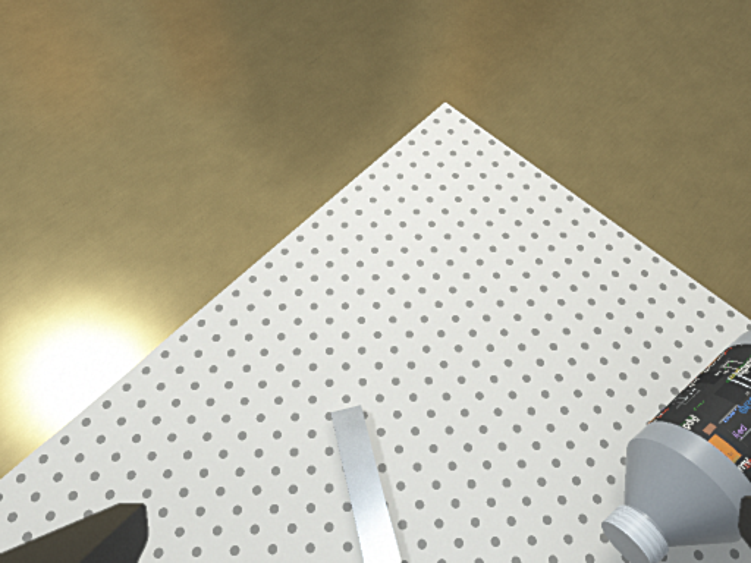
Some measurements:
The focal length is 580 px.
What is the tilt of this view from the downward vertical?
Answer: 25°.
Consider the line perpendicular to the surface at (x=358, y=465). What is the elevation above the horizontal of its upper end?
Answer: 90°.
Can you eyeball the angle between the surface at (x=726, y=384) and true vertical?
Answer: 43°.
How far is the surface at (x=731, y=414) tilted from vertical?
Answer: 64°.
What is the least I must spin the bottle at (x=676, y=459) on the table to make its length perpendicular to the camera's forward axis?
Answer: 38°.
